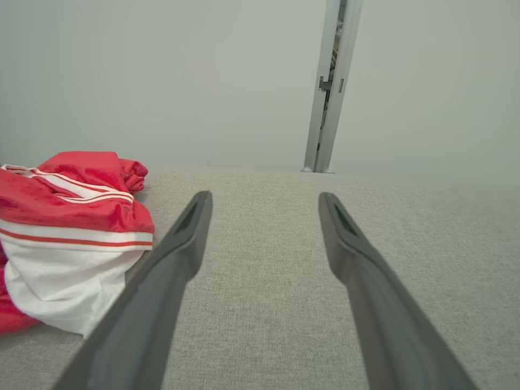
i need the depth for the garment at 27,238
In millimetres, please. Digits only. 179
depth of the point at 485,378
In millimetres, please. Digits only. 193
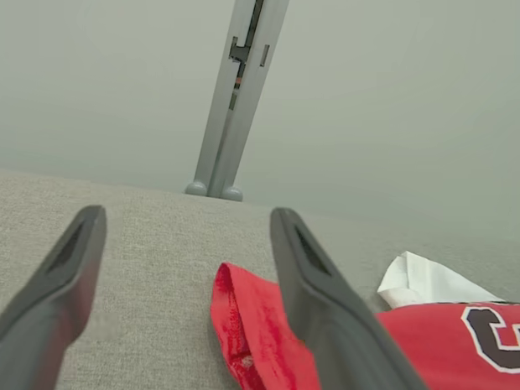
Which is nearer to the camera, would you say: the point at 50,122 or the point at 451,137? point at 50,122
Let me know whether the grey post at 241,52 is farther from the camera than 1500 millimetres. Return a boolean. False
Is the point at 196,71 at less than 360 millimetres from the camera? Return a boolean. False
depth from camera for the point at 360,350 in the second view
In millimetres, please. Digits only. 70
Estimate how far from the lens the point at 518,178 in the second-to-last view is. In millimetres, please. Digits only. 829
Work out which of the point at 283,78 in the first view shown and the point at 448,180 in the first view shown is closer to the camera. point at 283,78 in the first view shown
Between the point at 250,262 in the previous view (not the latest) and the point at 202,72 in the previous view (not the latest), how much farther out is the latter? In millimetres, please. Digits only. 394
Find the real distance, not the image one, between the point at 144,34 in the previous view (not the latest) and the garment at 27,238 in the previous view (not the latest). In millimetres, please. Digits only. 625
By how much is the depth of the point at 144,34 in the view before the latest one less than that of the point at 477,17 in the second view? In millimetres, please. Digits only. 130
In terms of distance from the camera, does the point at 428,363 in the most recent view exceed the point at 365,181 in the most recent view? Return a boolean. False
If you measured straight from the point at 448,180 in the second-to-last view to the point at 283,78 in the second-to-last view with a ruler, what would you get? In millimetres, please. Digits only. 608
